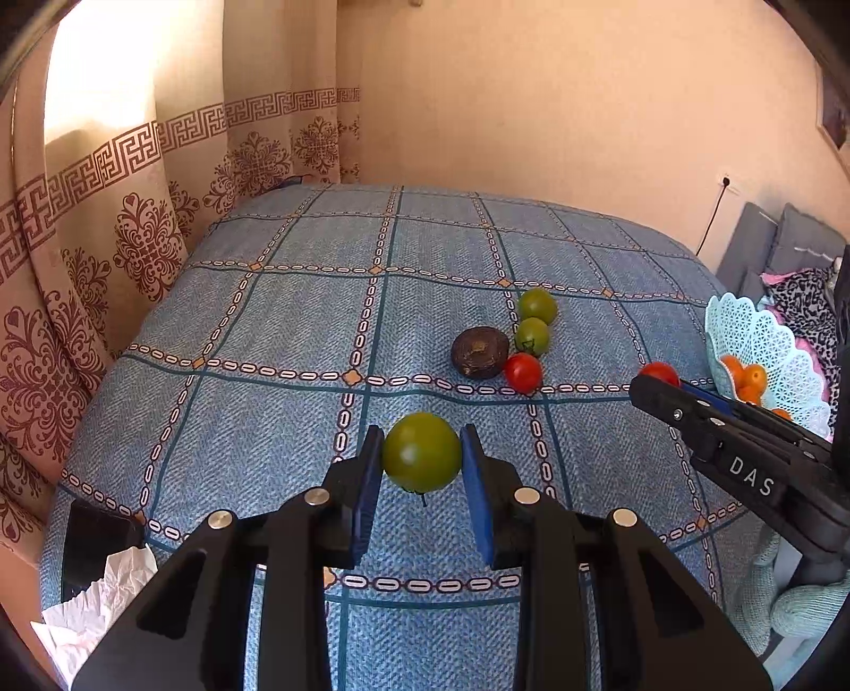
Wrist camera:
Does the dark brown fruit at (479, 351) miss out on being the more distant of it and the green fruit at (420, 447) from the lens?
no
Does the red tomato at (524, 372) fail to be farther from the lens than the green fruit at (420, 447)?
no
